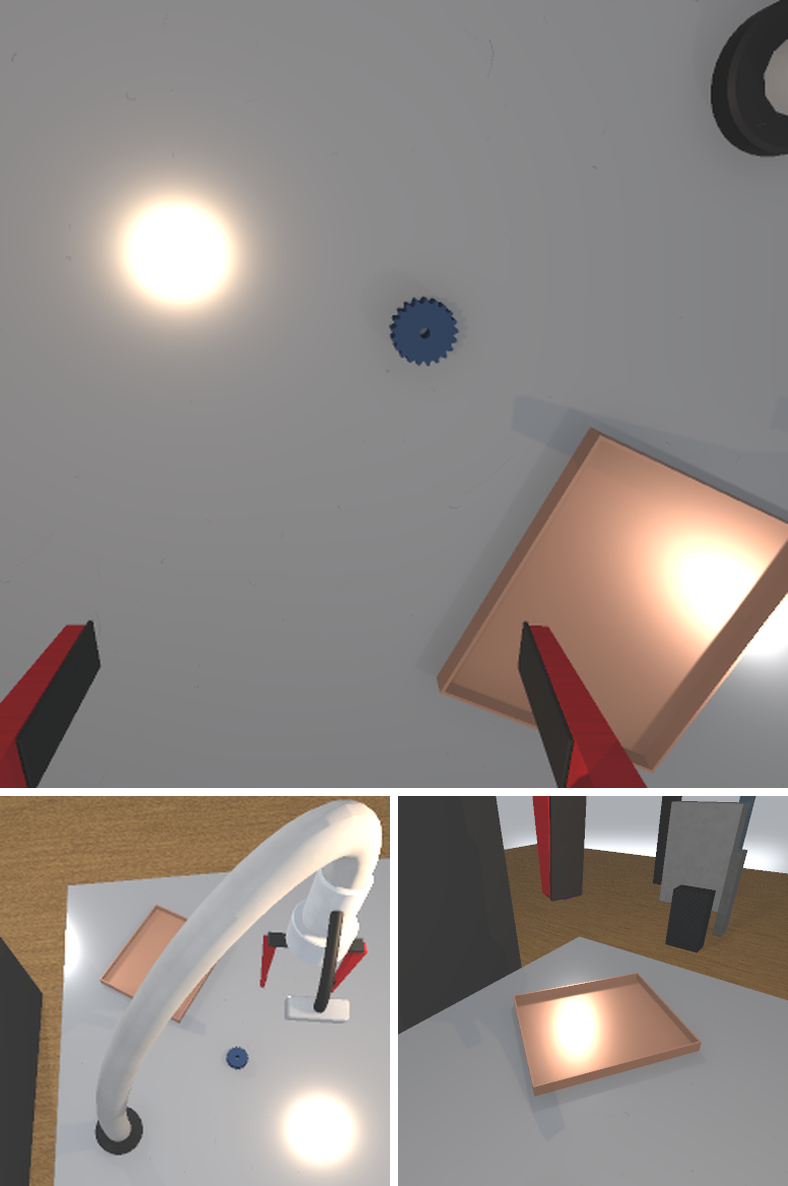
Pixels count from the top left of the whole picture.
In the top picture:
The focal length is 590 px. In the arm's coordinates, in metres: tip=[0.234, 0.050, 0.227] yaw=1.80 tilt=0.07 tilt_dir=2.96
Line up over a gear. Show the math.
Gear: pixel (429, 340)
Where the gripper would land: (328, 360)
Gap right in the picture ≈ 0.069 m
Gap up in the picture ≈ 0.018 m
Picture right, in the arm's axes = (cos(yaw), sin(yaw)) = (cos(1.80), sin(1.80)) = (-0.227, 0.974)
Picture up, in the arm's axes = (-sin(yaw), cos(yaw)) = (-0.974, -0.227)
Move = gap right × picture right + gap up × picture up = 0.069 × (-0.227, 0.974) + 0.018 × (-0.974, -0.227) = (-0.033, 0.063) m
New position = tip + move = (0.234, 0.050) + (-0.033, 0.063) = (0.201, 0.113) m
Length of the move = √((-0.033)² + 0.063²) = 0.071 m
Lined up before the move (within 0.02 m)? 0.071 ≥ 0.02, so no
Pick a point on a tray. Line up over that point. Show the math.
Tray: pixel (632, 595)
Where the gripper would land: (328, 360)
Gap right in the picture ≈ 0.246 m
Gap up in the picture ≈ -0.194 m
Picture right, in the arm's axes = (cos(yaw), sin(yaw)) = (cos(1.80), sin(1.80)) = (-0.227, 0.974)
Picture up, in the arm's axes = (-sin(yaw), cos(yaw)) = (-0.974, -0.227)
Move = gap right × picture right + gap up × picture up = 0.246 × (-0.227, 0.974) + (-0.194) × (-0.974, -0.227) = (0.133, 0.284) m
New position = tip + move = (0.234, 0.050) + (0.133, 0.284) = (0.367, 0.334) m
Length of the move = √(0.133² + 0.284²) = 0.314 m
Lined up before the move (within 0.02 m)? 0.314 ≥ 0.02, so no
